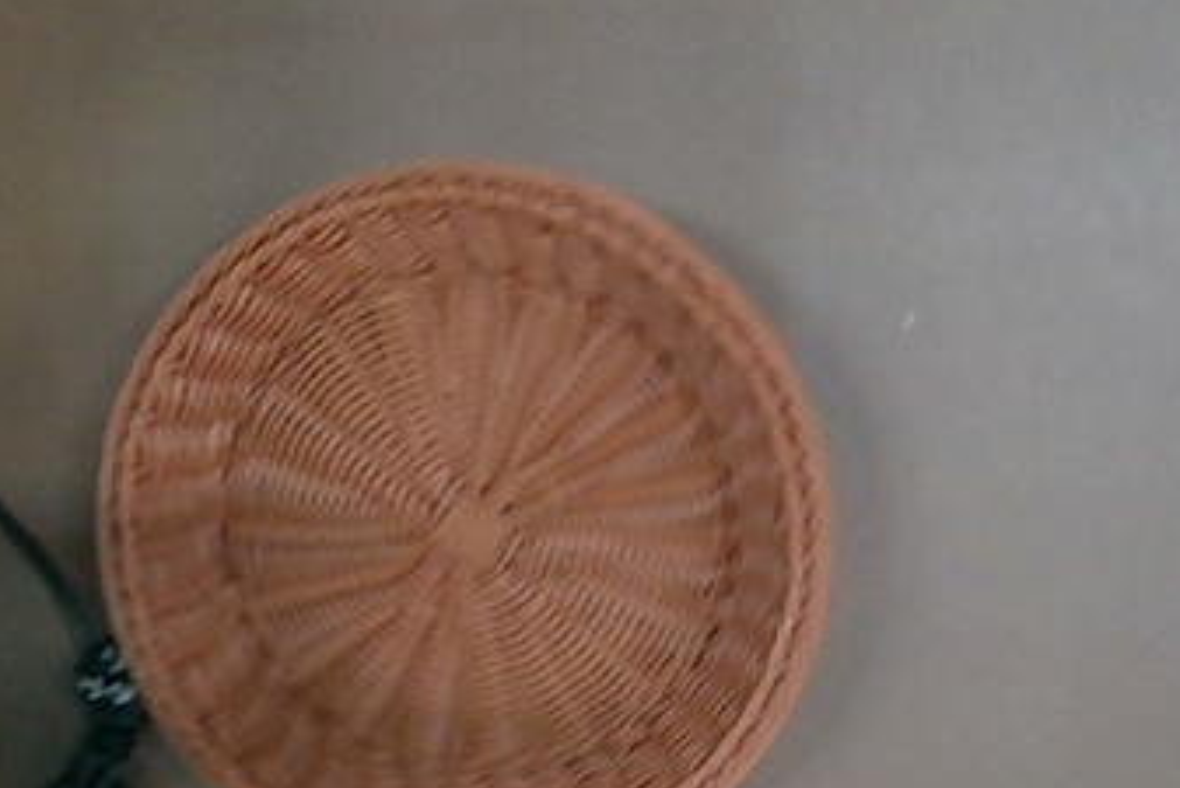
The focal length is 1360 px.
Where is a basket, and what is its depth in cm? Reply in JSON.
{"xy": [470, 502], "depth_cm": 57.5}
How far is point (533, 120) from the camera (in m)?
0.557
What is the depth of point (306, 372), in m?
0.570
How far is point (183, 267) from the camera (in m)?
0.578
